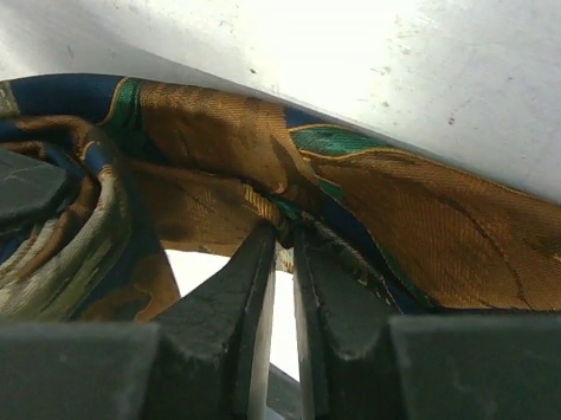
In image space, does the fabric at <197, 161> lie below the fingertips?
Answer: no
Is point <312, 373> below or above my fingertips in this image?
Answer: below
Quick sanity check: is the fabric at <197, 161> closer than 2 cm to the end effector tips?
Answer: no
